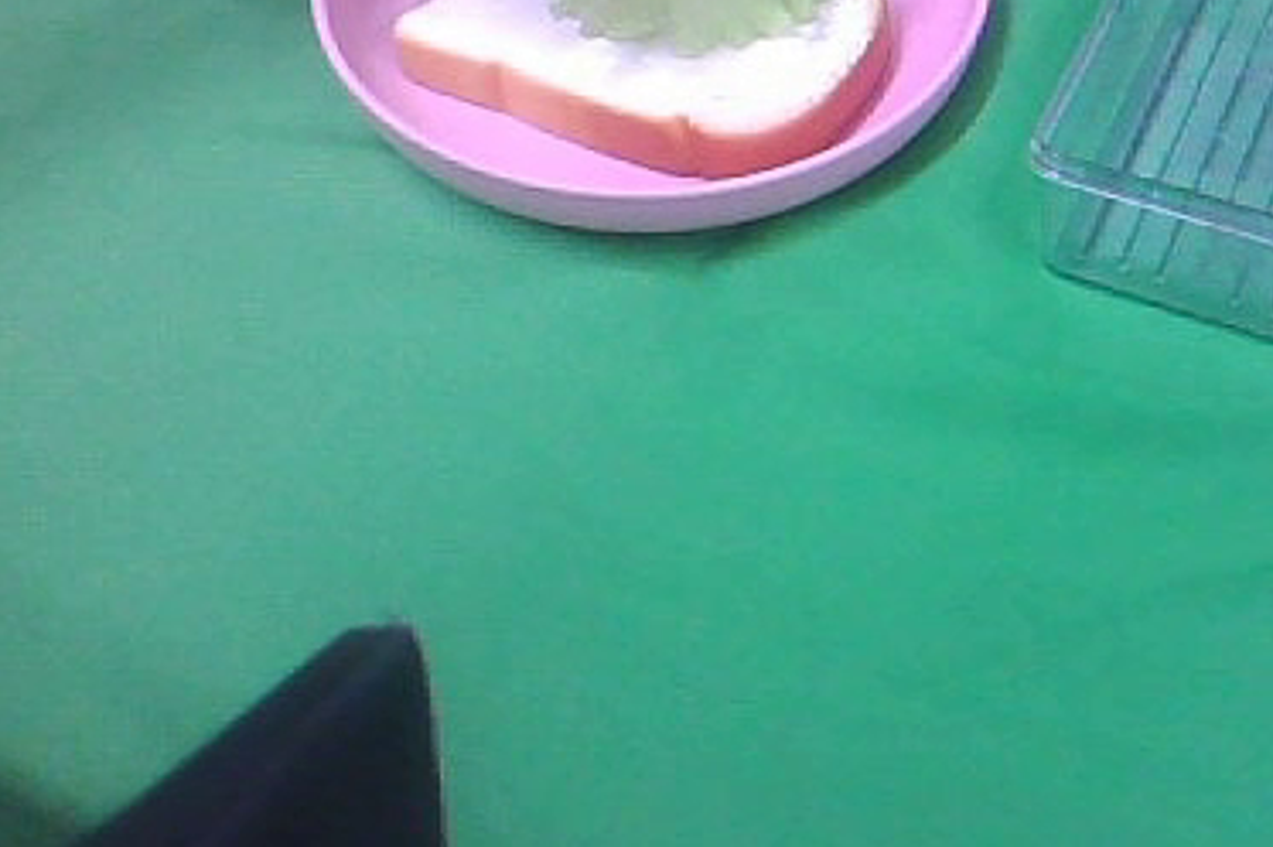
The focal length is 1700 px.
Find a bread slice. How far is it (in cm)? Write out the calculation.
Pixel: (738, 110)
Edge pixels: (396, 31), (882, 80)
Size in the image = sqrt((882 - 396)**2 + (80 - 31)**2) = 488 px
Physical size ~ 14.5 cm
Depth = focal length * physical size / size in the image = 1700 * 14.5 / 488 = 50.5 cm
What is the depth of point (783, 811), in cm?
37.3
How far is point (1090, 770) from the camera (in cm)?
37.9
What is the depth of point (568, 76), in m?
0.491
